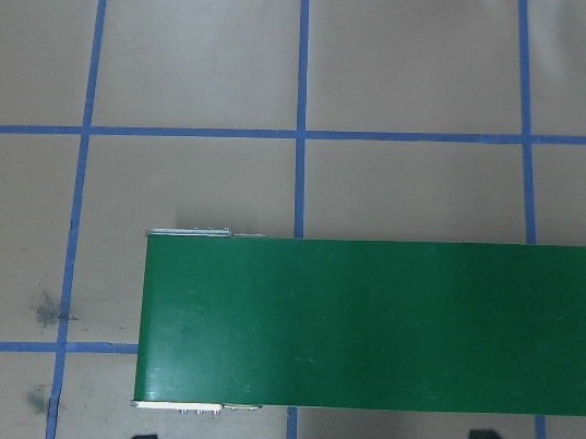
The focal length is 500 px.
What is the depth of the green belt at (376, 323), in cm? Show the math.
True span ≈ 14.7 cm
Edge pixels: (375, 408), (378, 242)
Apparent span = sqrt((378 - 375)^2 + (408 - 242)^2) = 166 px
Distance from the camera = focal length * true span / apparent span = 500 * 14.7 / 166 = 44.3 cm
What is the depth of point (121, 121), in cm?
57.4
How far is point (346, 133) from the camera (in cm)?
56.3
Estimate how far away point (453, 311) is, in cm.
45.0
